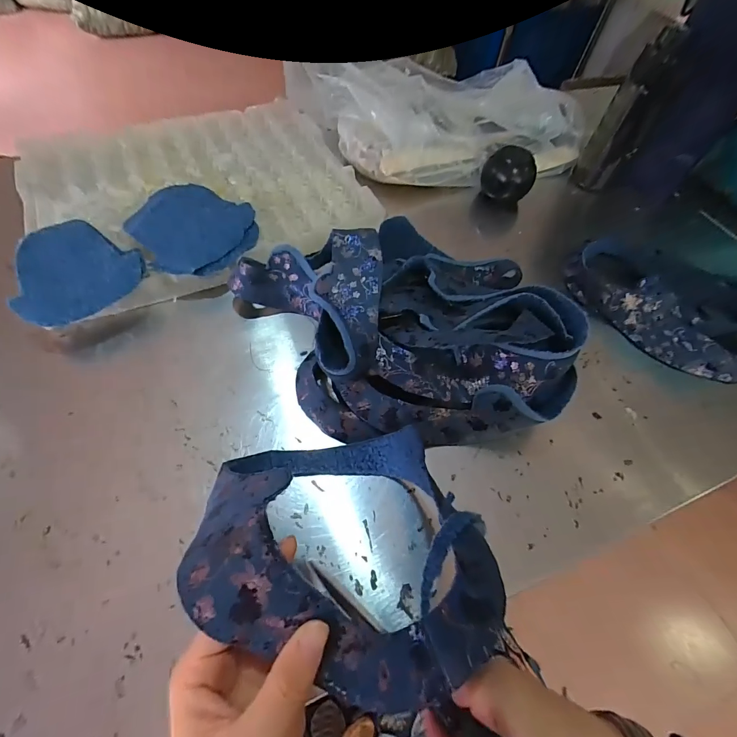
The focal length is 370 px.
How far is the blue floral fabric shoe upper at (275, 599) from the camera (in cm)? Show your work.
Edge pixels: (177, 570), (500, 572)
Physical size ≈ 22.7 cm
Apparent size = √((500 − 177)² + (572 − 570)²) = 323 px
Depth = focal length × physical size / apparent size = 370 × 22.7 / 323 = 26.0 cm
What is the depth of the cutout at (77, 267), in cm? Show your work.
Edge pixels: (15, 270), (146, 270)
Physical size ≈ 15.0 cm
Apparent size = 146 − 15 = 131 px
Depth = focal length × physical size / apparent size = 370 × 15.0 / 131 = 42.4 cm
